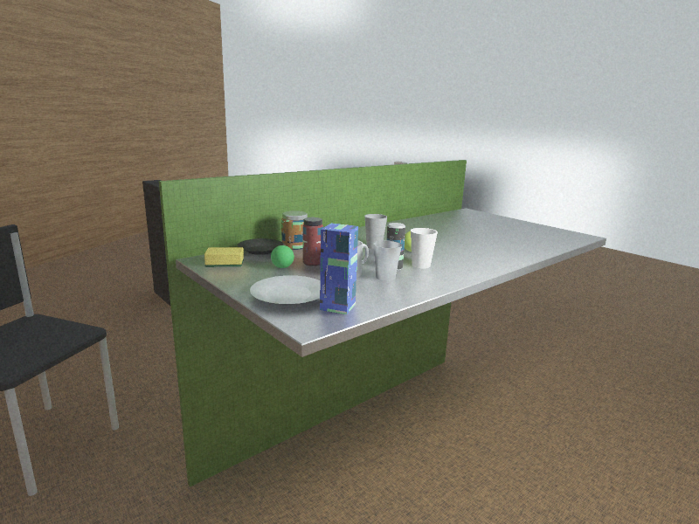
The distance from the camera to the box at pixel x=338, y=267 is one hundred four centimetres.
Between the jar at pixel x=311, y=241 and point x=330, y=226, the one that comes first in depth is point x=330, y=226.
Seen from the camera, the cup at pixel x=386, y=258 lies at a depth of one hundred twenty-six centimetres.
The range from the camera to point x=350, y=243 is one hundred three centimetres.
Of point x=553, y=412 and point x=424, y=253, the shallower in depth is point x=424, y=253.
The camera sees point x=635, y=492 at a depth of one hundred seventy-five centimetres.
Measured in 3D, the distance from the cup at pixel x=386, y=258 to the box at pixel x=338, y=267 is twenty-six centimetres.
